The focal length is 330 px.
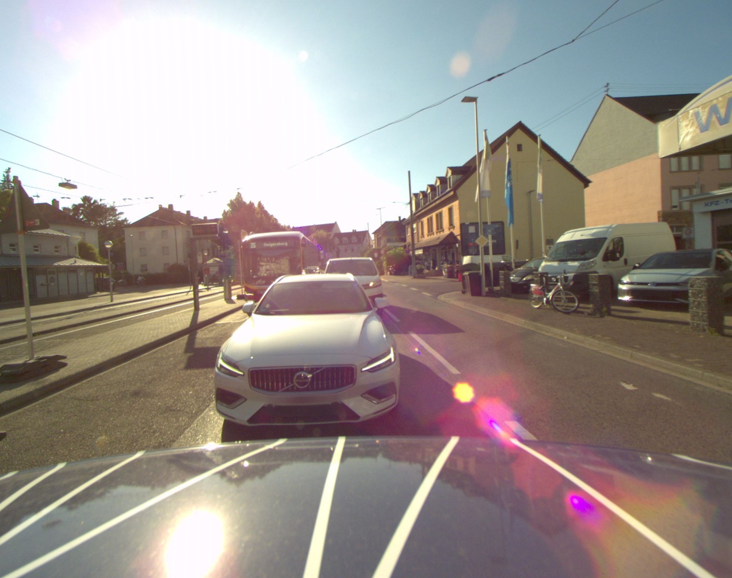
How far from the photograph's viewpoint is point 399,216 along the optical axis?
79.8 metres

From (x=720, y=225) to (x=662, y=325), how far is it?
14430 millimetres

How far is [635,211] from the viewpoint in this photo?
110ft

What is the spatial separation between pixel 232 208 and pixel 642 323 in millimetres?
56796

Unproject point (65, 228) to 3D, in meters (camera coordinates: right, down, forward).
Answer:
(-52.18, -10.50, 53.65)

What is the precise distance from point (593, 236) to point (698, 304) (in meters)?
5.96

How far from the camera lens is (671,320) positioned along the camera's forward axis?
8380 mm

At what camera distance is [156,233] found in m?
55.6

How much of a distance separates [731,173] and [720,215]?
2151cm

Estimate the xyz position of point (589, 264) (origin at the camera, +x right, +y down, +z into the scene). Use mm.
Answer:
(6962, -818, 11078)

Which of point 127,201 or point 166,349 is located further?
point 127,201

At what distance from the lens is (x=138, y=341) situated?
765cm

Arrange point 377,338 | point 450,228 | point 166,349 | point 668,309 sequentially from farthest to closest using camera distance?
point 450,228 > point 668,309 > point 166,349 > point 377,338

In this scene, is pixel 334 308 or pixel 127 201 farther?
pixel 127 201

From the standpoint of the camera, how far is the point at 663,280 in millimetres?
8984

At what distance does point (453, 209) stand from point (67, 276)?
33.9 meters

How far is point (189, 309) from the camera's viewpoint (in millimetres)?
15190

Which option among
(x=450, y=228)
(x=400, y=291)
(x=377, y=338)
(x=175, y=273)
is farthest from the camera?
(x=175, y=273)

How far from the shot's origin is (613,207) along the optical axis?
3586cm

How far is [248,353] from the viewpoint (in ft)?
10.6

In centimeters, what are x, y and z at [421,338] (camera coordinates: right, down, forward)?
(120, 110, 766)

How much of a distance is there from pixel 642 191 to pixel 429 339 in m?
36.0

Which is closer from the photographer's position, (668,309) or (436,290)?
(668,309)
